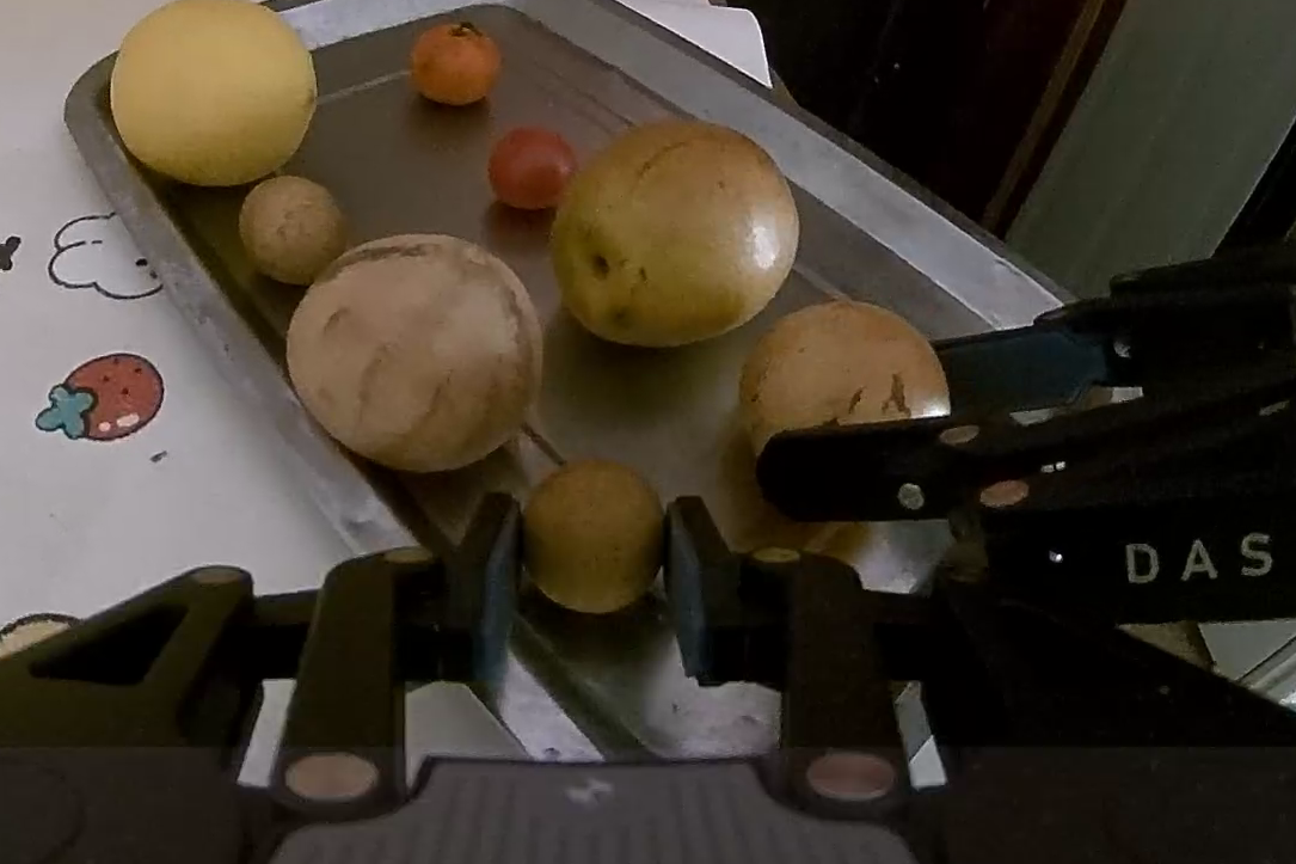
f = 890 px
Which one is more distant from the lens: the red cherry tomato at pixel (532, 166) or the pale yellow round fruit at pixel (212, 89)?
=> the red cherry tomato
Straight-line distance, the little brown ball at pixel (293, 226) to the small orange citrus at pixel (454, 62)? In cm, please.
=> 9.6 cm
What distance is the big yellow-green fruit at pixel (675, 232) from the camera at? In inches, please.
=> 7.6 in
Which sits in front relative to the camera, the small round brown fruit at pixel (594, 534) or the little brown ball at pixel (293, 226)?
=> the small round brown fruit
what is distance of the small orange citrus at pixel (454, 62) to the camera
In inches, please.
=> 10.8 in
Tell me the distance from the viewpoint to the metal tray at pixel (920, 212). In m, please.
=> 0.263 m
